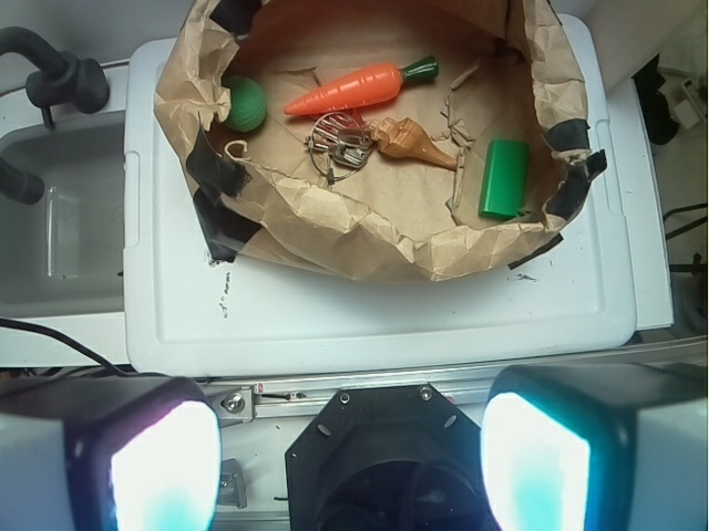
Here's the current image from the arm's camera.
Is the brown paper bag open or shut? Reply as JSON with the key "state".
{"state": "open"}
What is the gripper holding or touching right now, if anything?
The gripper does not appear to be holding or touching anything.
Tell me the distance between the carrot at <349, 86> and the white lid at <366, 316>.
0.179 meters
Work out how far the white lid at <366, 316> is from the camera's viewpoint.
0.279 meters
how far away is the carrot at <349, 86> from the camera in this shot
0.280 meters
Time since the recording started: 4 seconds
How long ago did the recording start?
4 seconds ago
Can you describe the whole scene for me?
A brown paper bag with black patches along its rim sits on a white plastic surface, with several small items inside, including a toy carrot, a green ball and a green block. A grey sink with a dark faucet is on the left. Parts of the robot gripper, with two brightly lit sides, show along the bottom.
